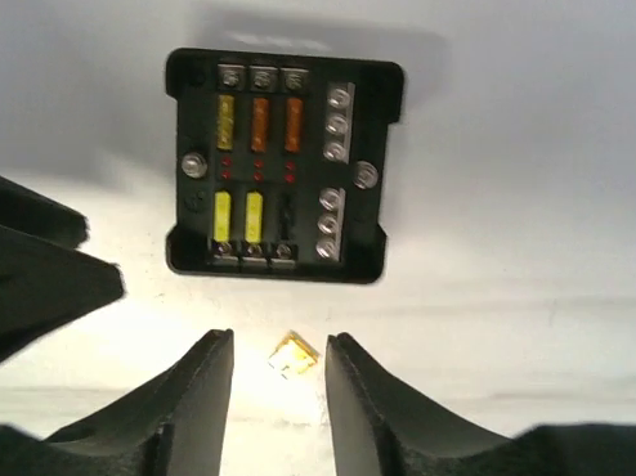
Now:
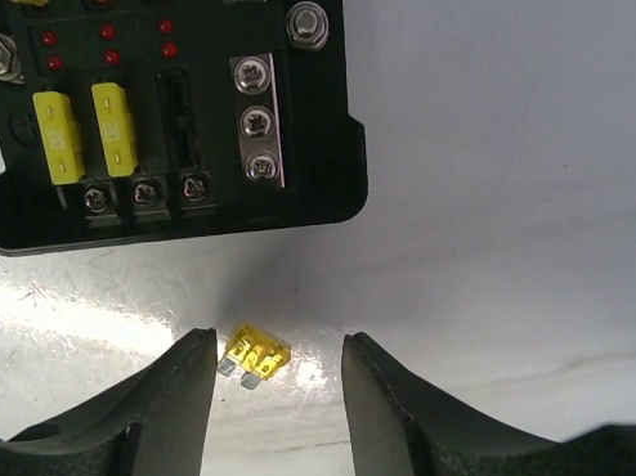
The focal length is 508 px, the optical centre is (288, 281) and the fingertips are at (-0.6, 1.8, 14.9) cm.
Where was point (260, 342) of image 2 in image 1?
[298, 347]
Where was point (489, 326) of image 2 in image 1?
[445, 361]
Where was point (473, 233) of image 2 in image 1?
[442, 302]
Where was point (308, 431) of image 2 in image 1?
[316, 413]
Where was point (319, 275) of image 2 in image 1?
[344, 313]
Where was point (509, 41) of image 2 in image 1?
[481, 195]
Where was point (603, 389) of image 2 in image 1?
[515, 416]
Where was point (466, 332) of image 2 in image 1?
[429, 363]
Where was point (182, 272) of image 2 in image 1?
[269, 298]
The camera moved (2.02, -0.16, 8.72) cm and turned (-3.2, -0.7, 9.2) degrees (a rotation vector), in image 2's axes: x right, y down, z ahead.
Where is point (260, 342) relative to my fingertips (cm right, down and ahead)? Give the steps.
Match in image 1: (298, 347)
Lens distortion: small
With the camera's turn undone = (298, 347) rotated by (3.2, 0.7, -9.2) degrees = (312, 316)
Disparity in x = 312 - 260 = 52 px
Pixels from centre = 312 - 288 = 24 px
Depth = (focal length · move right - pixels from centre · move ahead) / disparity = (508 · 2.02 - 24 · 8.72) / 52 = (1026.16 - 209.28) / 52 = 816.88 / 52 = 15.7 cm
Right of the camera = (x - centre x) · depth / focal length = (260 - 288) · 15.7 / 508 = -0.9 cm
Down from the camera = (y - centre y) · depth / focal length = (342 - 281) · 15.7 / 508 = 1.9 cm
Offset = (right, down, depth) - fingertips = (-0.9, 1.9, 15.7) - (-0.6, 1.8, 14.9) = (-0.3, 0.1, 0.8) cm
Between the fingers? maybe
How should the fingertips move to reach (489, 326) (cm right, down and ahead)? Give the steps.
Match in image 1: (445, 361)
Lens distortion: small
With the camera's turn undone = (445, 361) rotated by (3.2, 0.7, -9.2) degrees = (459, 306)
Disparity in x = 459 - 489 = -30 px
Pixels from centre = 459 - 288 = 171 px
Depth = (focal length · move right - pixels from centre · move ahead) / disparity = (508 · 2.02 - 171 · 8.72) / (-30) = (1026.16 - 1491.12) / (-30) = -464.96 / (-30) = 15.5 cm
Right of the camera = (x - centre x) · depth / focal length = (489 - 288) · 15.5 / 508 = 6.1 cm
Down from the camera = (y - centre y) · depth / focal length = (326 - 281) · 15.5 / 508 = 1.4 cm
Offset = (right, down, depth) - fingertips = (6.1, 1.4, 15.5) - (-0.6, 1.8, 14.9) = (6.7, -0.4, 0.6) cm
Between the fingers? no
